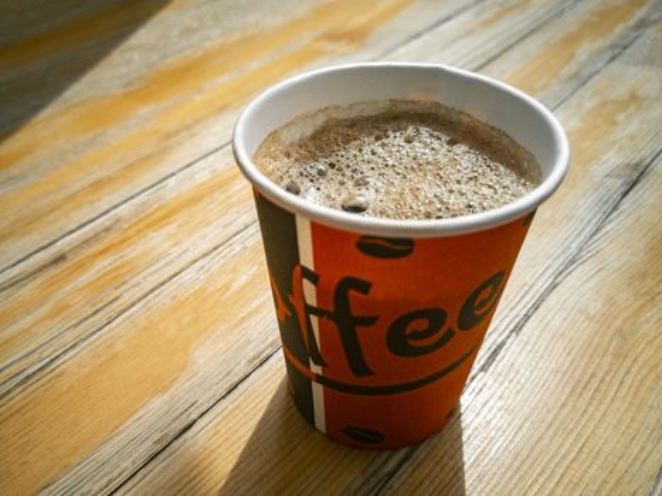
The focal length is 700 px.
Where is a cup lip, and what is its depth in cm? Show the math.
Location: (400, 224)
Opposite edges: (236, 156), (562, 179)
Span in pixels = √((562 − 236)² + (179 − 156)²) = 327 px
Physical span ≈ 7.0 cm
Depth = focal length × physical span / span in pixels = 700 × 7.0 / 327 = 15.0 cm
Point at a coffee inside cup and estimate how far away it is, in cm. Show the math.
Location: (399, 160)
Opposite edges: (257, 152), (537, 169)
Span in pixels = √((537 − 257)² + (169 − 152)²) = 281 px
Physical span ≈ 8.0 cm
Depth = focal length × physical span / span in pixels = 700 × 8.0 / 281 = 19.9 cm
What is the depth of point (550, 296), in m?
0.25
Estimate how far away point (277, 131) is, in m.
0.19
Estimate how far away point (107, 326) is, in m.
0.25
